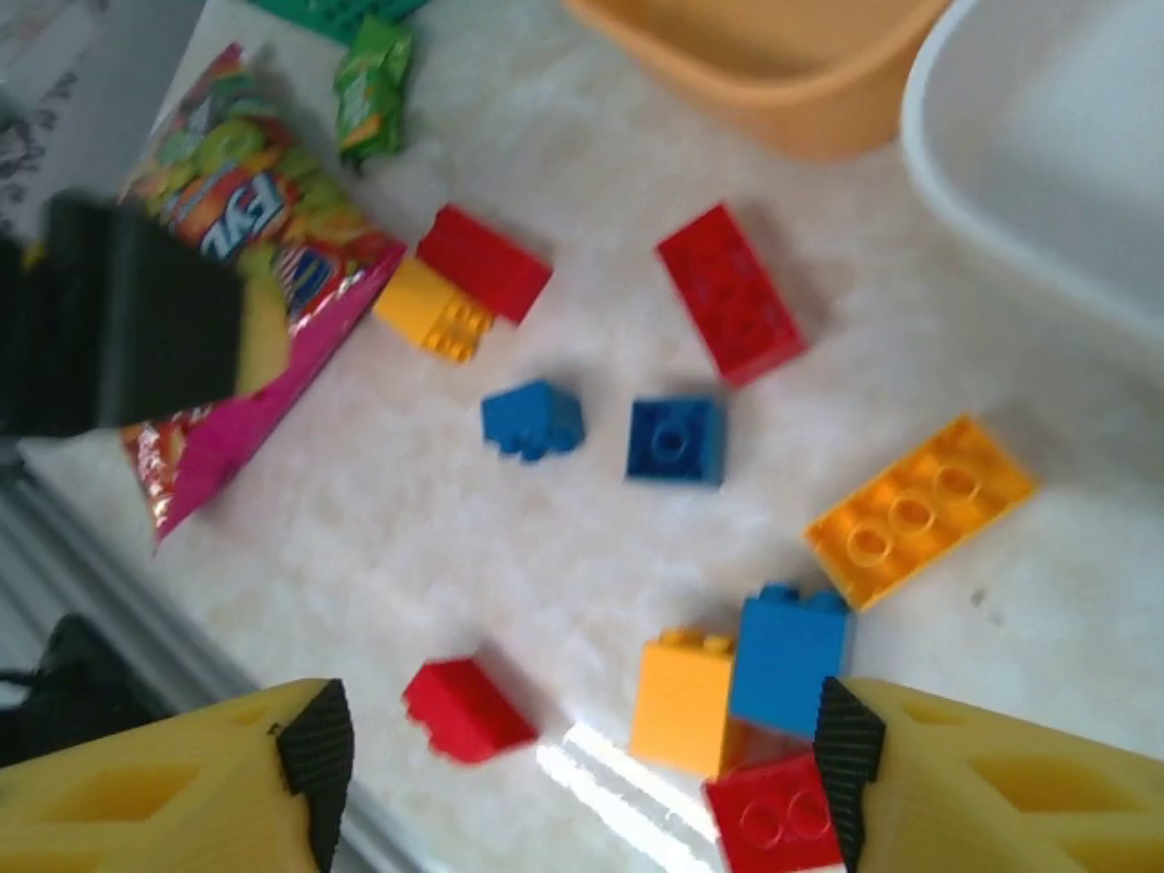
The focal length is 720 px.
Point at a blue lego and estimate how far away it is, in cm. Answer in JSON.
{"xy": [793, 641], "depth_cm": 22.2}
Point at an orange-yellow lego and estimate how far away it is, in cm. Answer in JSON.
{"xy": [684, 728], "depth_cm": 23.4}
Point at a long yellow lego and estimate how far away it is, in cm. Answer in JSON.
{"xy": [959, 482], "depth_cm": 21.9}
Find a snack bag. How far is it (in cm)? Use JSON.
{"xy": [228, 177], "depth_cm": 38.8}
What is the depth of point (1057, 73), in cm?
24.0
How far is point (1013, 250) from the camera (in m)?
0.182
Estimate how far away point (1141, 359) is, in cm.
21.7
